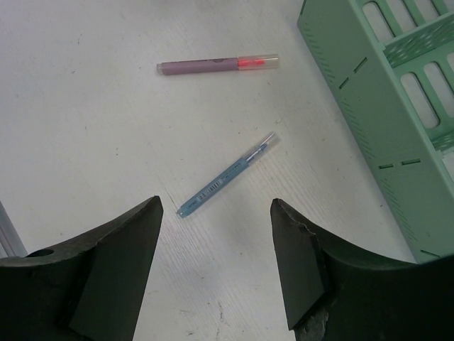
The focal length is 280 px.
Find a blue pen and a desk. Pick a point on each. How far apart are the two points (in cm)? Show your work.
Blue pen: pixel (225, 175), depth ≈ 26.4 cm
Desk: pixel (85, 128), depth ≈ 28.4 cm
Offset across the image ≈ 15.3 cm
Depth offset = 28.4 − 26.4 = 2.0 cm
Distance = √(offset across the image² + depth offset²) = √(15.3² + 2.0²) = 15.4 cm
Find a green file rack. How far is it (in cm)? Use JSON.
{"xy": [383, 106], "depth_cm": 20.0}
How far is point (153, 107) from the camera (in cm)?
28.1
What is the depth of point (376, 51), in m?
0.18
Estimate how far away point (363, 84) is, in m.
0.21
